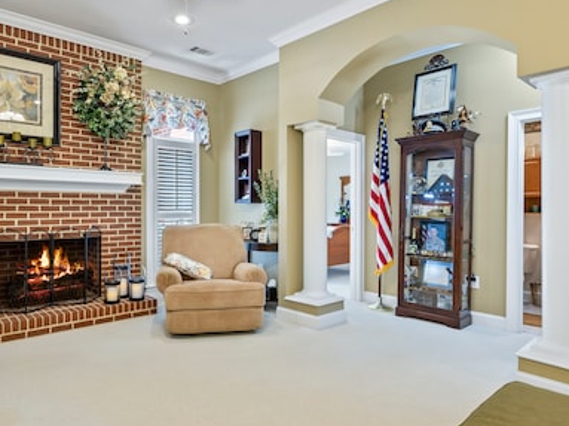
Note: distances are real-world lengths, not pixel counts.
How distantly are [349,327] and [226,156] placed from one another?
277 centimetres

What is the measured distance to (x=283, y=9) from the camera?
3781mm

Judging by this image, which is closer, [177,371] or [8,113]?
[177,371]

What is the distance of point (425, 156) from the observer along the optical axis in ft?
15.4

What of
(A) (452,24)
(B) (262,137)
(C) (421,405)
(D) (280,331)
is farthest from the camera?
(B) (262,137)

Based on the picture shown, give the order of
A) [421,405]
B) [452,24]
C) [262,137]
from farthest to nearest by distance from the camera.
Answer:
[262,137] → [452,24] → [421,405]

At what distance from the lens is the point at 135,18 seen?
3.87m

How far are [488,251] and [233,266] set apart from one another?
2.52 m

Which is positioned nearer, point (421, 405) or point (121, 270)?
point (421, 405)

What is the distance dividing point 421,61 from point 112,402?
4.53 meters

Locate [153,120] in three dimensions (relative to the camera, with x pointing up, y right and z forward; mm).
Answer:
(1129, -1612, 4905)

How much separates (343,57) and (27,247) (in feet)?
11.5

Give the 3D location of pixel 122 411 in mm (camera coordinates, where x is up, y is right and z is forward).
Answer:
(-1125, -924, 2296)

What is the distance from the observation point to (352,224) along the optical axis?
17.5ft

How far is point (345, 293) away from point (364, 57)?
349 centimetres

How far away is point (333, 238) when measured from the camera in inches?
322

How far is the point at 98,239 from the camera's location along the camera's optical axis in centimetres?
443

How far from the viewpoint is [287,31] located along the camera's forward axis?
13.8 feet

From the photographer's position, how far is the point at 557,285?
2.86 metres

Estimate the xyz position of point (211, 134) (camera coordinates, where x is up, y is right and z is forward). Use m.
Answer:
(1.10, -1.04, 5.71)

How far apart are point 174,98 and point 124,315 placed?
2.71 m

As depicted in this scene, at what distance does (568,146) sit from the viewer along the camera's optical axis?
2.81 metres
